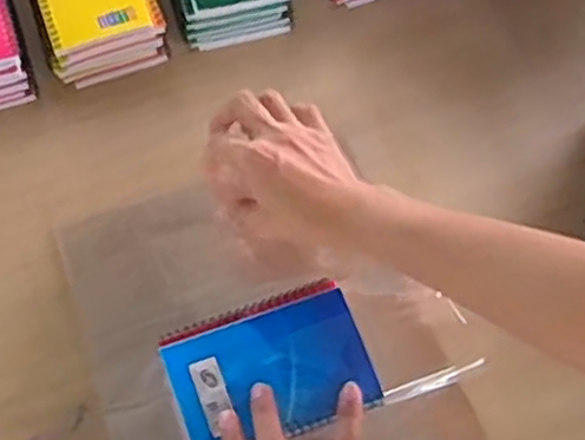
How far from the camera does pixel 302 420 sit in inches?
20.68

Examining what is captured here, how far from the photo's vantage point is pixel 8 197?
62.0 centimetres

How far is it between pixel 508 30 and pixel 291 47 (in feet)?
0.64

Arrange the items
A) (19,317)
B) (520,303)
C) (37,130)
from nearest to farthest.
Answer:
(520,303), (19,317), (37,130)

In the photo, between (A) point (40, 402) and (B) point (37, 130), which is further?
(B) point (37, 130)

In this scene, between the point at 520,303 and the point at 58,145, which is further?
the point at 58,145

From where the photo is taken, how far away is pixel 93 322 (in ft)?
1.95

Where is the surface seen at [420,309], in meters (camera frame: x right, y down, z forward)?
(0.100, 0.071, 0.638)

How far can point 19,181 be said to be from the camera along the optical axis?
0.63m

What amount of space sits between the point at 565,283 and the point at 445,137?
26.5 centimetres

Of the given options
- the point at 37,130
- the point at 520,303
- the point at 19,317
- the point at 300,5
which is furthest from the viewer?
the point at 300,5

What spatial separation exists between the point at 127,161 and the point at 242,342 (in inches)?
7.39

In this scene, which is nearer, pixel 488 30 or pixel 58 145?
pixel 58 145

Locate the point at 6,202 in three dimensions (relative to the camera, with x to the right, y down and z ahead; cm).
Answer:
(-22.5, -1.4, 61.9)

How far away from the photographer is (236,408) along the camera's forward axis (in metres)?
0.53

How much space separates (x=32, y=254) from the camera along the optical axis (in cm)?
60.5

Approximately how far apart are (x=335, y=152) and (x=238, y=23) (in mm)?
182

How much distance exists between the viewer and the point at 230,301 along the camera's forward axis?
0.63 m

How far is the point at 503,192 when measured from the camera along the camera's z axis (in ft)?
2.18

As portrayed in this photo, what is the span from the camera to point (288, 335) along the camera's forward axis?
54.7 cm

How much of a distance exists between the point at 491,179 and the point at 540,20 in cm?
17.2

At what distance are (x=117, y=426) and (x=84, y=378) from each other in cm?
4.4

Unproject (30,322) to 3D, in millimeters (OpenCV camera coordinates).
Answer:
(-197, 77, 588)
